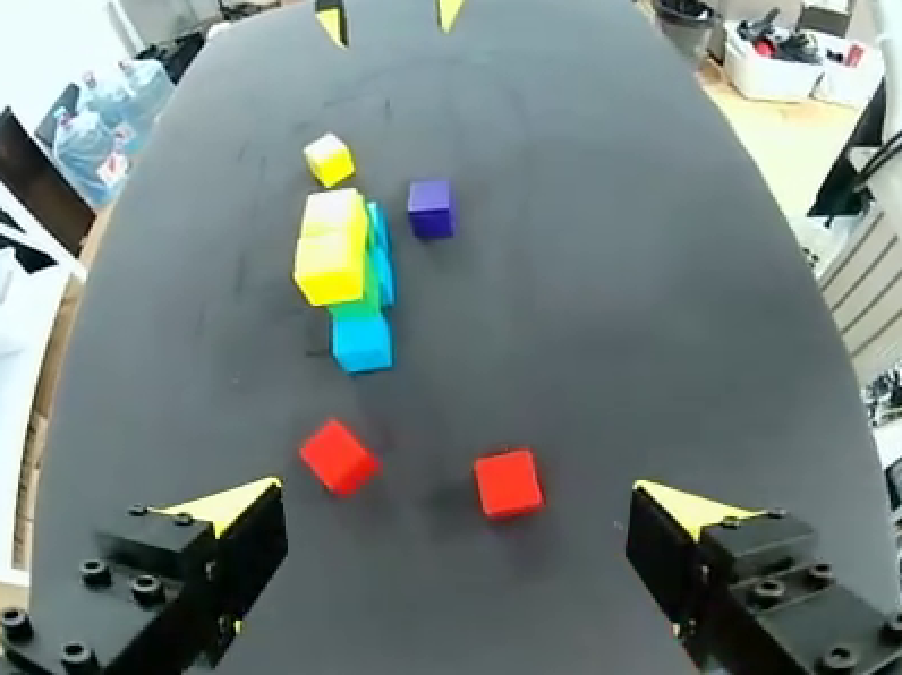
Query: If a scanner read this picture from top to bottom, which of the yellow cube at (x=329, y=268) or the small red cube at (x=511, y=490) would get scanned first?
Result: the yellow cube
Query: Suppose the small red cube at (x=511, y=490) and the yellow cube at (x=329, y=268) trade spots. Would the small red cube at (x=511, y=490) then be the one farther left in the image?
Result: yes
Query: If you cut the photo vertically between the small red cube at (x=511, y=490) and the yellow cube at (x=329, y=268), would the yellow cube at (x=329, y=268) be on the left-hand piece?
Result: yes
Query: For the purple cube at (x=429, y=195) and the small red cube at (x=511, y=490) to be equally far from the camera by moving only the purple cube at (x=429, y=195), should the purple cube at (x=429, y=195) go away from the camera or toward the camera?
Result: toward the camera
